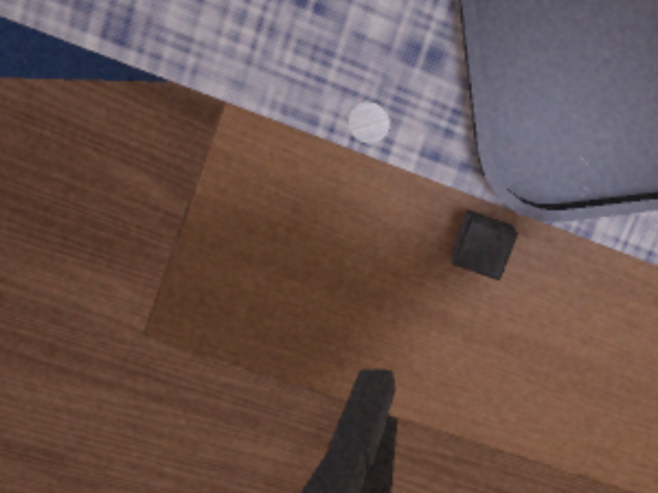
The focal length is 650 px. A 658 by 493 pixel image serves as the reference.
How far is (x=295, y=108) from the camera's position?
32.0 centimetres

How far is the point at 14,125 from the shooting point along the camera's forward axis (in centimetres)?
134.6

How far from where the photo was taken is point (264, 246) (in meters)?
0.337

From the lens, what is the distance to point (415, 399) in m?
0.345

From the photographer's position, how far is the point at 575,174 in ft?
0.994

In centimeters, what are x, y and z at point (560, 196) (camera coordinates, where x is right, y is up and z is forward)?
(11.3, 2.6, 30.7)

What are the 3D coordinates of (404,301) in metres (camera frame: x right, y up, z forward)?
(0.040, -0.028, 0.334)

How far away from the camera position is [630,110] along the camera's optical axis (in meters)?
0.292

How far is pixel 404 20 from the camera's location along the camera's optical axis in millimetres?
303

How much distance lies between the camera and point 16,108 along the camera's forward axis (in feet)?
4.390
